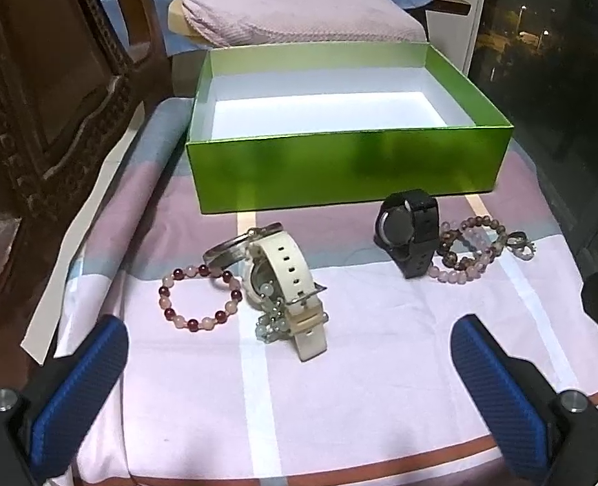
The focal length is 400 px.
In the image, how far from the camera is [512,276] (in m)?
0.283

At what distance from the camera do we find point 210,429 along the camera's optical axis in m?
0.210

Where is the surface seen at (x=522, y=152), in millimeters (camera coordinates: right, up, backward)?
(282, 107, -431)

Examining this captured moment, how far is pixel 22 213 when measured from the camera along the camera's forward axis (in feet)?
0.607

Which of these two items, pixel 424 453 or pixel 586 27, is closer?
pixel 424 453

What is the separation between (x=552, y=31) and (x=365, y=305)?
1.048 metres

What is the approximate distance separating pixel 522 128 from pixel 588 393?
1060 mm

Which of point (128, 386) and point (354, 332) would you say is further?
point (354, 332)

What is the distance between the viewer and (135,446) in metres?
0.198

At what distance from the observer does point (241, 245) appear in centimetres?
25.0

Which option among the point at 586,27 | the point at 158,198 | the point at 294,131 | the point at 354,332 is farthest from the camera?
the point at 586,27

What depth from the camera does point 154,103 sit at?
392 mm

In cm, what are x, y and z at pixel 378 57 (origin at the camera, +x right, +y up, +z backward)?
(9.9, 22.5, -44.0)

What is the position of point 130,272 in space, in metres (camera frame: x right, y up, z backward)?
(-0.127, -0.024, -0.281)

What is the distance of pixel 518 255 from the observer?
297mm

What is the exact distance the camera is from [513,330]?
0.251 meters

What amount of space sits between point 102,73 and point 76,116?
6.1 cm

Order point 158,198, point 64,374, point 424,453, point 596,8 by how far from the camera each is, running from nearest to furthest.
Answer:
1. point 64,374
2. point 424,453
3. point 158,198
4. point 596,8

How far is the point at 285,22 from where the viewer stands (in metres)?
0.474

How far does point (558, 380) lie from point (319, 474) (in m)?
0.172

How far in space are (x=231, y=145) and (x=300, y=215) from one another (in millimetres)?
85

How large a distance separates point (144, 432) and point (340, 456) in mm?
114
